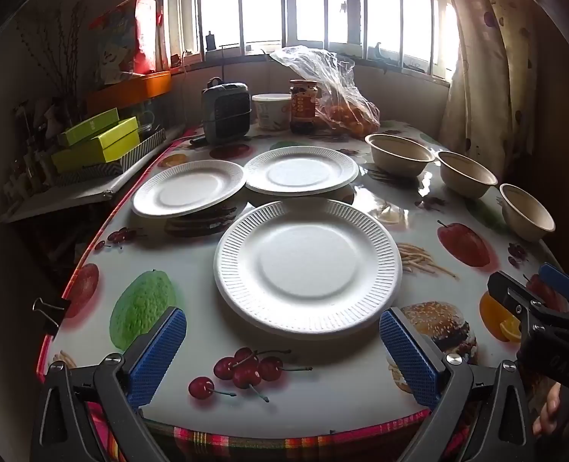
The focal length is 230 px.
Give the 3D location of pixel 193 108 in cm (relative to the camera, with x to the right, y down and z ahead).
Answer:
(-32.6, -44.6, 71.7)

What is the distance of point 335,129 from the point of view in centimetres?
53.6

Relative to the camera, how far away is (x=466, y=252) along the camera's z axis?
0.225 metres

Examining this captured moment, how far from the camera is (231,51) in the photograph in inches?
24.22

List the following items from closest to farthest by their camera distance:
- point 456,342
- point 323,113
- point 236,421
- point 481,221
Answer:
point 236,421
point 456,342
point 481,221
point 323,113

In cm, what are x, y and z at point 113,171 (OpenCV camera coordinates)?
(-39.7, -14.5, 42.7)

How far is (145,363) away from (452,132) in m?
1.026

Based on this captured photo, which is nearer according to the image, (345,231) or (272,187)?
(345,231)

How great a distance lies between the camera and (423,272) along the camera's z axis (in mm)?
206

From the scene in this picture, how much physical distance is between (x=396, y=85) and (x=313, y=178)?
2.203ft

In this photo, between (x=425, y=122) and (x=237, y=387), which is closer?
(x=237, y=387)

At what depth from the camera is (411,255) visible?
0.736 feet

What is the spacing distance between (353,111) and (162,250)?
535 millimetres

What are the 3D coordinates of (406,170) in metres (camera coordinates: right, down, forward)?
(0.200, -0.102, 0.339)

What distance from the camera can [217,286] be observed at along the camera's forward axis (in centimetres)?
20.1

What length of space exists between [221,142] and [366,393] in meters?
0.514

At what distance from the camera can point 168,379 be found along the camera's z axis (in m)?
0.132

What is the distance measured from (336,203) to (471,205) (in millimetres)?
263

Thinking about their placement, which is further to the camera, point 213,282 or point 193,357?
point 213,282

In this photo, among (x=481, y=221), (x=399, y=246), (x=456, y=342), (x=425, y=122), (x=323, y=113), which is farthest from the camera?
(x=425, y=122)

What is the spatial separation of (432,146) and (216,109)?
0.545 m

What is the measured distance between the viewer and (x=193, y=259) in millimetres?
228

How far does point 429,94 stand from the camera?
0.662 meters
